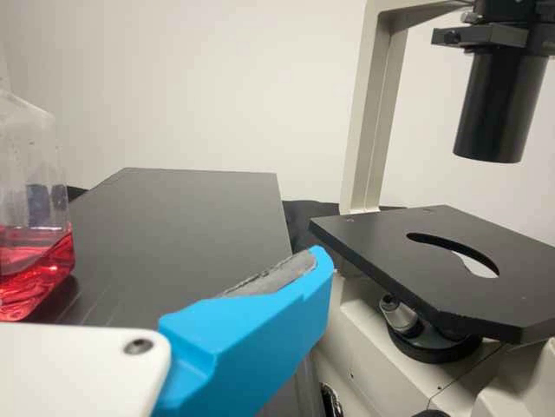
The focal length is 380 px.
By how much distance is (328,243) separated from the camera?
330 mm

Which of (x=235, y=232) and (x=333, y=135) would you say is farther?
(x=333, y=135)

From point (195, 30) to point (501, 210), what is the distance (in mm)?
968

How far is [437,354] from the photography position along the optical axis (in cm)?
29.7

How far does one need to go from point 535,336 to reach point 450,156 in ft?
3.037

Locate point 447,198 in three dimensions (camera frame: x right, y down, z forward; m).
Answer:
(0.486, -0.026, 1.094)

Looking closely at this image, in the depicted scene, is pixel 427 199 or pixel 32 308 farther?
pixel 427 199

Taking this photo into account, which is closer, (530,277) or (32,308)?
(32,308)

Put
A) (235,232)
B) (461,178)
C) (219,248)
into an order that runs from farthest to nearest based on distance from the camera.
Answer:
(461,178), (235,232), (219,248)

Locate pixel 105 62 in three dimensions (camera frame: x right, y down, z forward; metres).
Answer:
(-0.426, -0.359, 0.942)

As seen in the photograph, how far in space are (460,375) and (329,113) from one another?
794 mm

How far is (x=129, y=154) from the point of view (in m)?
1.020

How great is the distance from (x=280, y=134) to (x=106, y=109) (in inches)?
17.84

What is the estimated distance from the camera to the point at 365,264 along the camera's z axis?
284 millimetres

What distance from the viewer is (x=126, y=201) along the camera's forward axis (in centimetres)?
45.4

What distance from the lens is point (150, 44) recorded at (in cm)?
92.9

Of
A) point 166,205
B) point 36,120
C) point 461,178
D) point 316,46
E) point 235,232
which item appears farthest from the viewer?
point 461,178

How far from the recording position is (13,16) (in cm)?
90.5

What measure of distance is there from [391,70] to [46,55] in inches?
35.90

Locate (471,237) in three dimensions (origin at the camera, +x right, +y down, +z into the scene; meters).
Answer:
(0.173, 0.027, 0.340)

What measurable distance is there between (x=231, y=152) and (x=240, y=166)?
4.4cm

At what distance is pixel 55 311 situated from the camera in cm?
24.2

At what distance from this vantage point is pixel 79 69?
0.949m
